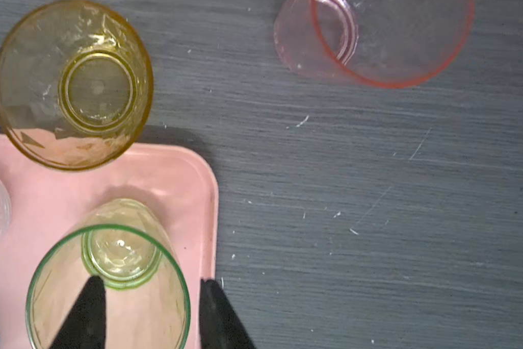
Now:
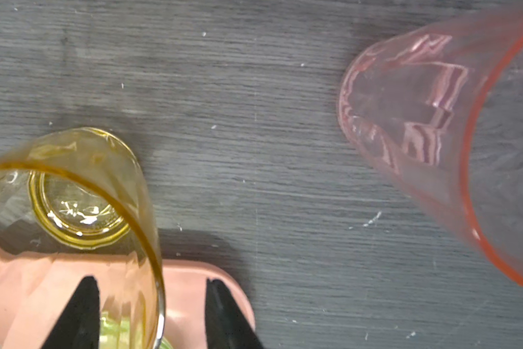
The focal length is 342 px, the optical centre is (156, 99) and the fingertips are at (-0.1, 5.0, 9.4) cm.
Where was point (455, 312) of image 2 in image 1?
[369, 196]
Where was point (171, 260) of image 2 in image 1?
[158, 145]
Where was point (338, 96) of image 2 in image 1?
[273, 31]
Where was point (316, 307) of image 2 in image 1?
[266, 191]
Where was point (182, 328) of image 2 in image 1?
[165, 203]
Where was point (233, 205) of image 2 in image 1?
[203, 108]
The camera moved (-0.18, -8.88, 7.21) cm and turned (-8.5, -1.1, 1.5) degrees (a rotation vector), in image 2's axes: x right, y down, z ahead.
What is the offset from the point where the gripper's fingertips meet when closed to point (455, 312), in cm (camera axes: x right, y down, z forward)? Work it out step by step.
In image 1: (369, 196)
Lens distortion: small
Without the rotation = (369, 196) rotated by (8.5, 1.1, -1.5) degrees = (374, 138)
Disparity in y = 138 - 312 = -174 px
Pixels from centre = 138 - 99 = 39 px
Depth = (focal length * move down - pixels from centre * move ahead) / disparity = (342 * (-8.88) - 39 * 7.21) / (-174) = (-3036.96 - 281.19) / (-174) = -3318.15 / (-174) = 19.1 cm
Right of the camera ≈ 16.8 cm
Down from the camera ≈ 11.1 cm
Offset = (right, down, depth) - fingertips = (16.8, 11.1, 19.1) - (-0.1, 5.0, 9.4) = (16.9, 6.1, 9.7) cm
Between the fingers? no
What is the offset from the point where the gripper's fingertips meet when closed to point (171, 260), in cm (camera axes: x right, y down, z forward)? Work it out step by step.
In image 1: (158, 145)
Lens distortion: small
Without the rotation = (158, 145) rotated by (8.5, 1.1, -1.5) degrees = (165, 94)
Disparity in y = 94 - 260 = -166 px
Pixels from centre = 94 - 99 = -5 px
Depth = (focal length * move down - pixels from centre * move ahead) / disparity = (342 * (-8.88) - (-5) * 7.21) / (-166) = (-3036.96 - (-36.05)) / (-166) = -3000.91 / (-166) = 18.1 cm
Right of the camera ≈ 0.8 cm
Down from the camera ≈ 8.0 cm
Offset = (right, down, depth) - fingertips = (0.8, 8.0, 18.1) - (-0.1, 5.0, 9.4) = (0.9, 3.0, 8.7) cm
Between the fingers? no
